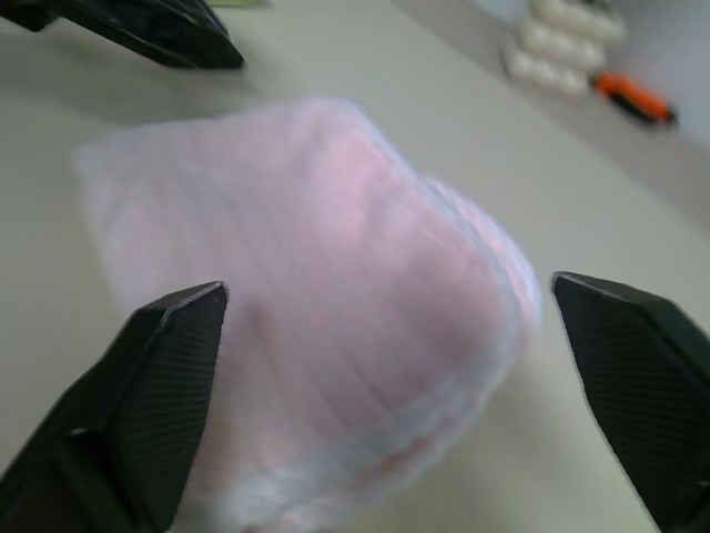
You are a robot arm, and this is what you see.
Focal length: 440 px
Input: Depth estimate for the point at (655,483), please. Reply in plain English.
Output: Roughly 6.8 cm.
Input: Say the depth of the point at (607,112). Reply in plain English.
Output: The camera is 44.6 cm from the point at (607,112).
Input: how far away is the point at (655,483) from the point at (607,112)
Reply in plain English.
Output: They're about 47.6 cm apart.
